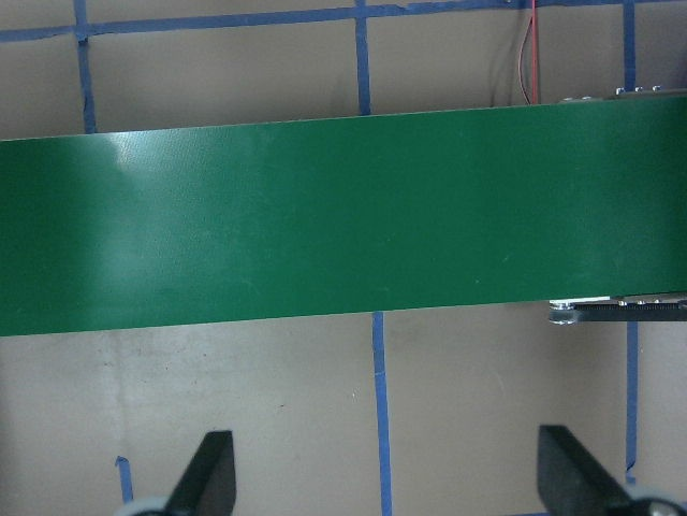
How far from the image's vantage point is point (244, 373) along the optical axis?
18.25 inches

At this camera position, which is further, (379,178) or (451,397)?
(451,397)

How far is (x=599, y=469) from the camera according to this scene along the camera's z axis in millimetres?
118

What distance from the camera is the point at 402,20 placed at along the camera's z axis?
0.43m

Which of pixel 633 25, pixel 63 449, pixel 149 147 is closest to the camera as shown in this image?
pixel 149 147

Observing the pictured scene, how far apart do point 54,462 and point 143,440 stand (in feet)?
0.29

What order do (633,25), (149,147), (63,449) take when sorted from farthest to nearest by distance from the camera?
(63,449), (633,25), (149,147)

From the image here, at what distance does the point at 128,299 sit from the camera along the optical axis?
1.242 feet

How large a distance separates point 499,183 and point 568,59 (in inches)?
6.07

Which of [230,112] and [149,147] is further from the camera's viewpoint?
[230,112]

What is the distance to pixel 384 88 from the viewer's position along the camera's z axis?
17.16 inches

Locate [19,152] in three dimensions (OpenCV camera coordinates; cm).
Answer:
(-24.0, -8.0, 36.6)

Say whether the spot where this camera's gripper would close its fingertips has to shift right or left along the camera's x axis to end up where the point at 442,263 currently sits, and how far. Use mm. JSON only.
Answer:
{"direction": "right", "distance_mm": 63}

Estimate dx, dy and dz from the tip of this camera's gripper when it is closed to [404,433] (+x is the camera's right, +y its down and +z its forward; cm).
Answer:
(4.4, 10.7, 31.2)

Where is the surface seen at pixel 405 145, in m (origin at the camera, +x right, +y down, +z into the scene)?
(0.045, -0.085, 0.370)

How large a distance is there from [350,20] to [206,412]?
37.5cm

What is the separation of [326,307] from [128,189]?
173mm

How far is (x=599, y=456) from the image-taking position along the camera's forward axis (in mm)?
479

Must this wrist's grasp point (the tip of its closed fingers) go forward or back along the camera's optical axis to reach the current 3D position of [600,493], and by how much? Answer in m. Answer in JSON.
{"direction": "back", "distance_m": 0.051}

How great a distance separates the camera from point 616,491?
0.11m

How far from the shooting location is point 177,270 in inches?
14.88

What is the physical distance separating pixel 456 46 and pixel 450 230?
0.17 m

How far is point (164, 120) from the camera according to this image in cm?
43.6

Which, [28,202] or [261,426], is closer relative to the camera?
[28,202]

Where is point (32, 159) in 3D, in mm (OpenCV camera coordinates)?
(-231, -74, 368)

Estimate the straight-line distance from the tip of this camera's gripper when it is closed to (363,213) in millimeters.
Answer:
234

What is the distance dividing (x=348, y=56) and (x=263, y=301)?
22.4 cm
